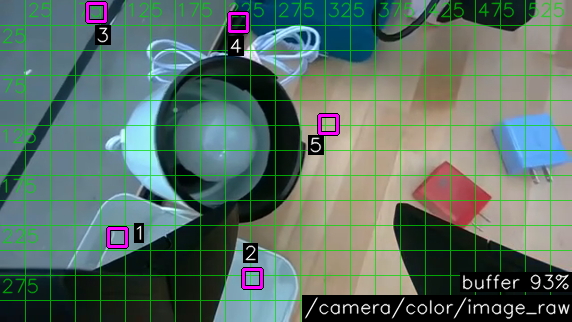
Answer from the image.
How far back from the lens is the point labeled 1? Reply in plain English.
Its depth is about 292 mm.
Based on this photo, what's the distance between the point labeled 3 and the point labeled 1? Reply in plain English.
It comes to 1863 mm.
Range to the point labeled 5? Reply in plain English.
About 354 mm.
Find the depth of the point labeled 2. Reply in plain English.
That's 309 mm.
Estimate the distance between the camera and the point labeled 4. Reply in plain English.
Roughly 394 mm from the viewpoint.
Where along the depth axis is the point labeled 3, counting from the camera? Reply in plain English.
The depth is 1622 mm.
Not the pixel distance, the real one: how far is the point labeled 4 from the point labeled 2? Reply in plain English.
approx 328 mm
